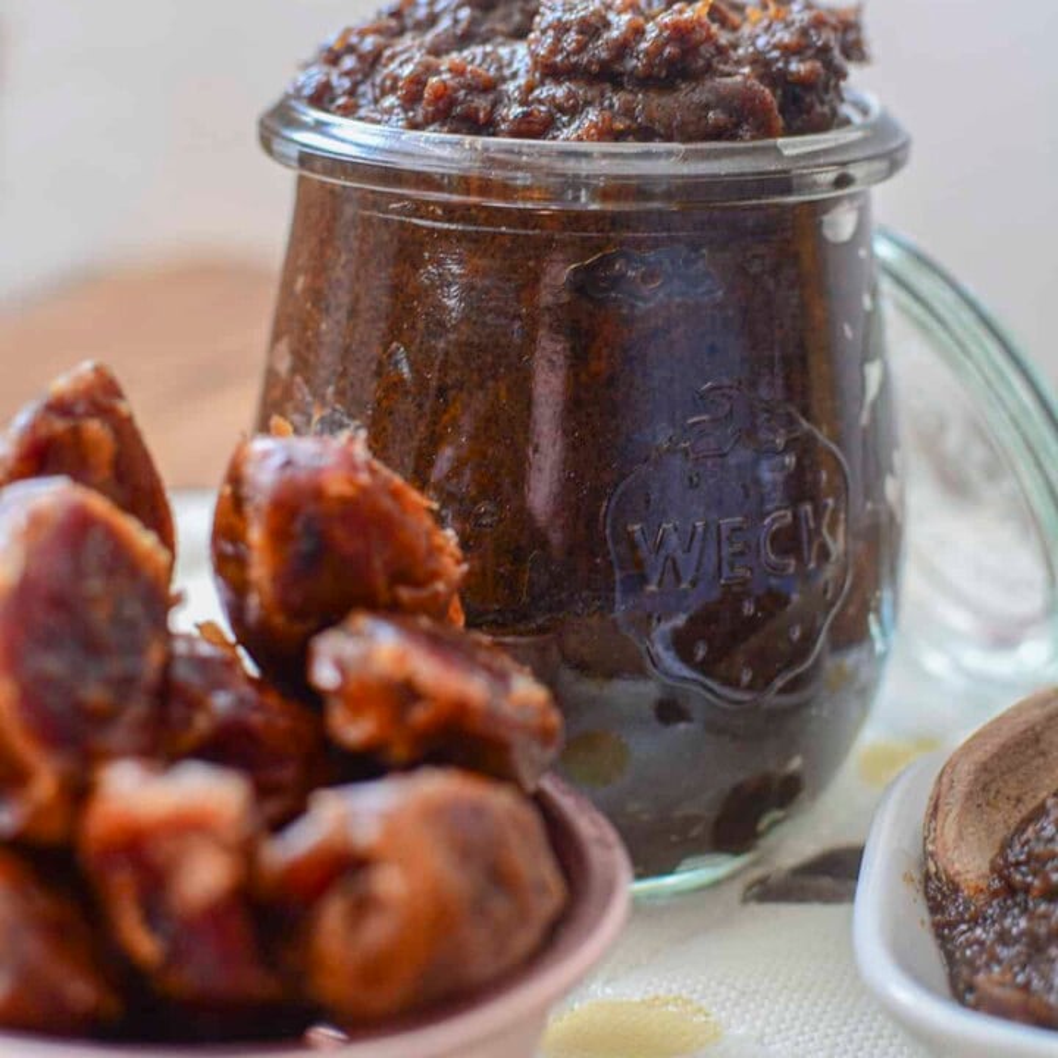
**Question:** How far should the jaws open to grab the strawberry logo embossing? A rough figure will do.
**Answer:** 1 in.

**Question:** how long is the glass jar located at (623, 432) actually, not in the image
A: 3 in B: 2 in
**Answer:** A: 3 in

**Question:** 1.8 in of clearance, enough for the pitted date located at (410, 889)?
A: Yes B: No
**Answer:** A: Yes

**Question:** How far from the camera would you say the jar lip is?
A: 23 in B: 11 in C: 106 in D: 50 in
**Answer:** B: 11 in

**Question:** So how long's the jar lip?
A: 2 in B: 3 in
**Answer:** B: 3 in

